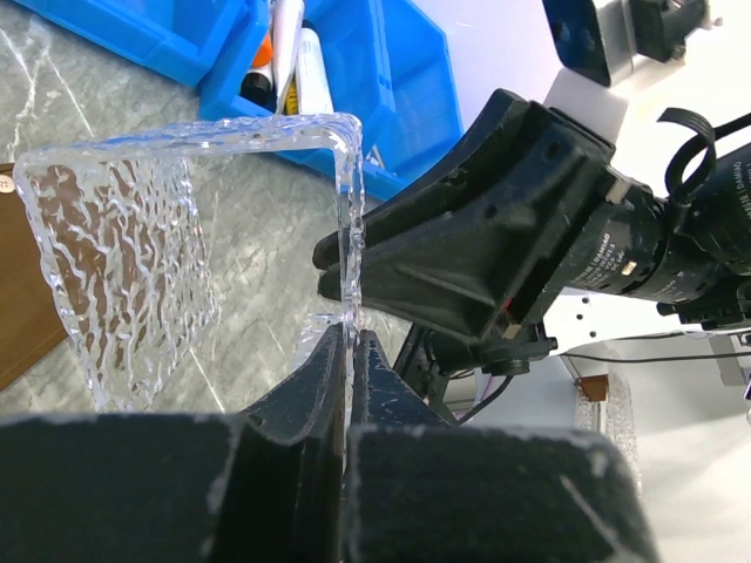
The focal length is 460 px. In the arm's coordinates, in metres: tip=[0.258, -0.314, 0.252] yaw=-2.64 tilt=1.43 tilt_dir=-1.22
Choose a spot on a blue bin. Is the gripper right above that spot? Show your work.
Blue bin: pixel (173, 38)
Spot straight below the gripper: (102, 426)
Gap right in the picture ≈ -0.047 m (measured in the arm's xy plane; from this camera angle, the point appears right of the landing spot)
Gap up in the picture ≈ 0.276 m
Picture right, in the arm's axes = (cos(yaw), sin(yaw)) = (cos(-2.64), sin(-2.64)) = (-0.877, -0.481)
Picture up, in the arm's axes = (-sin(yaw), cos(yaw)) = (0.481, -0.877)
Move = gap right * picture right + gap up * picture up = -0.047 * (-0.877, -0.481) + 0.276 * (0.481, -0.877) = (0.174, -0.219) m
Goal = tip + move = (0.258, -0.314) + (0.174, -0.219) = (0.432, -0.533) m
Length of the move = sqrt(0.174^2 + (-0.219)^2) = 0.280 m
Lined up (within 0.02 m)? 0.280 >= 0.02, so no
